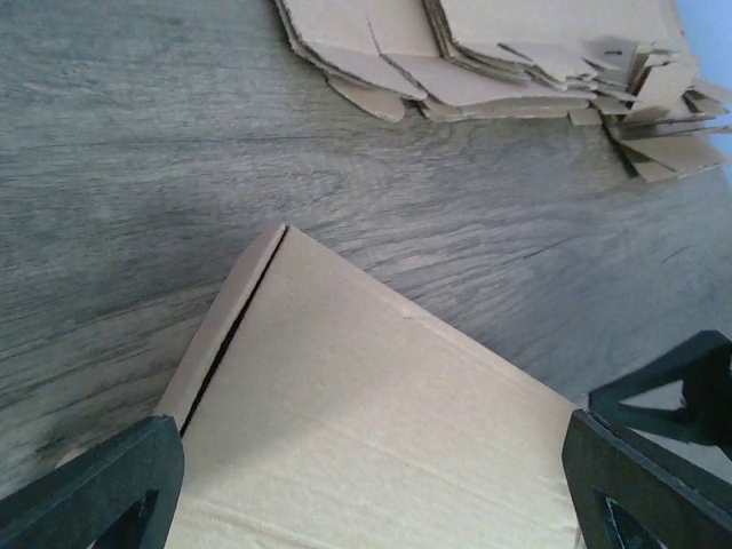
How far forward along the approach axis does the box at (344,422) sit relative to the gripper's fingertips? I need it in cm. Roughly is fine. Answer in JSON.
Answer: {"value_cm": 4}
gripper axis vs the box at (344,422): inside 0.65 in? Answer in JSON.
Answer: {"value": false}
